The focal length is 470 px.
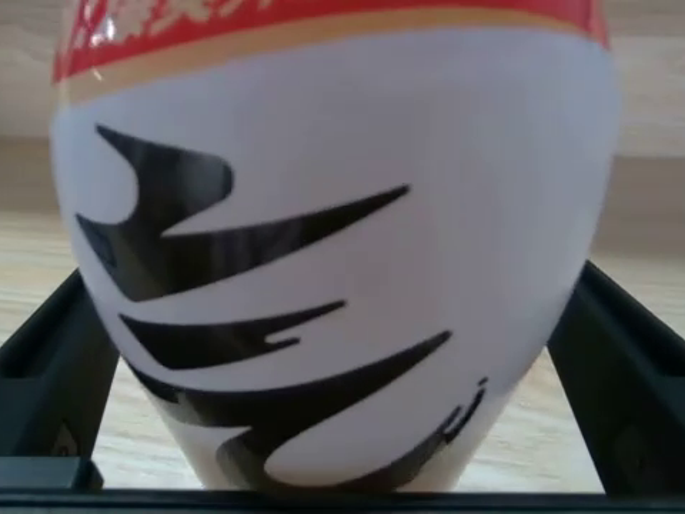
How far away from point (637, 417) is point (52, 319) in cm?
10.3

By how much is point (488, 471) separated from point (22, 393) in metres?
0.16

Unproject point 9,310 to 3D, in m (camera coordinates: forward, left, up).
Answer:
(0.245, 0.188, -0.030)

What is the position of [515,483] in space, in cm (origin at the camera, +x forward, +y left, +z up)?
(17.5, -6.2, -8.2)

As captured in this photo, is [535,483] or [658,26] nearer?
[535,483]

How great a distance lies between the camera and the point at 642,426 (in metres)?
0.08

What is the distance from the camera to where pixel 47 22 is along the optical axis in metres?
0.37

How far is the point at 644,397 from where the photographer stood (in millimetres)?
80

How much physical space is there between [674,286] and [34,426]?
29.3cm

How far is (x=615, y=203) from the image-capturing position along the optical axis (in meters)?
0.32

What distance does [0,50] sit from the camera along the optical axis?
39.0cm

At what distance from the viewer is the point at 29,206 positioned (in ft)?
1.09

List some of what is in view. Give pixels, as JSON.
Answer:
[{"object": "bottle", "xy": [341, 257]}]

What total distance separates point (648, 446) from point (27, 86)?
1.680 ft

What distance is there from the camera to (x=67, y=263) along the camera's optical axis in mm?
278

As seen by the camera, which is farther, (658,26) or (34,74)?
(34,74)

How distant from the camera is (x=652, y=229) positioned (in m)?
0.30
